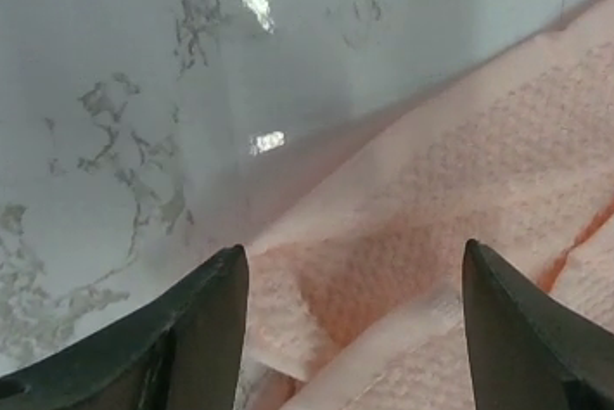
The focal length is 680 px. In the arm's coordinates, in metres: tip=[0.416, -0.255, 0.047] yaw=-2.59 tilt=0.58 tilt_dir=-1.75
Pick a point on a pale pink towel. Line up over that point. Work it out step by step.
Pale pink towel: at (601, 154)
Spot straight below the gripper: (301, 195)
Error right in the picture ≈ 0.101 m
Error up in the picture ≈ -0.008 m, after correcting for the viewing angle (in raw pixels, the point is above the landing spot)
Picture right, in the arm's axes = (cos(yaw), sin(yaw)) = (cos(-2.59), sin(-2.59)) = (-0.852, -0.524)
Picture up, in the arm's axes = (-sin(yaw), cos(yaw)) = (0.524, -0.852)
Move = error right × picture right + error up × picture up = 0.101 × (-0.852, -0.524) + (-0.008) × (0.524, -0.852) = (-0.090, -0.046) m
New position = tip + move = (0.416, -0.255) + (-0.090, -0.046) = (0.326, -0.301) m
Length of the move = √((-0.090)² + (-0.046)²) = 0.101 m
Lined up already (within 0.02 m)? 0.101 ≥ 0.02, so no
